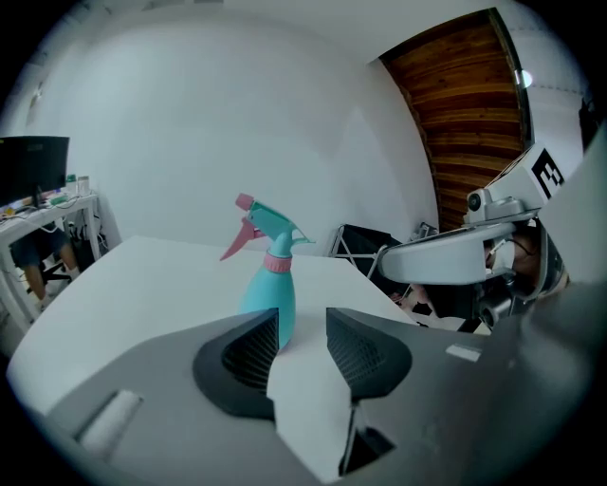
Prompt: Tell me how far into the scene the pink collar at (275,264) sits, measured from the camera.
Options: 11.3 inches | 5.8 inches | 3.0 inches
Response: 5.8 inches

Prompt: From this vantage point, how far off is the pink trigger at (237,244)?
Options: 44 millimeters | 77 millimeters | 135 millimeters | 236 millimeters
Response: 135 millimeters

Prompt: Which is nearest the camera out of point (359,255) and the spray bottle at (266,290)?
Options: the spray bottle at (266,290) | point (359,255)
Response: the spray bottle at (266,290)

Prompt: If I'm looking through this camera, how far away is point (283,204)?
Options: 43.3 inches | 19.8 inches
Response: 43.3 inches

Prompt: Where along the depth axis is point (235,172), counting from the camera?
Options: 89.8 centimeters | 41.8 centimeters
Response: 89.8 centimeters

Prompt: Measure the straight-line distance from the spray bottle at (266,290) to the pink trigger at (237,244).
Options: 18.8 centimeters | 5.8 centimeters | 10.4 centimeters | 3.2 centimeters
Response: 5.8 centimeters

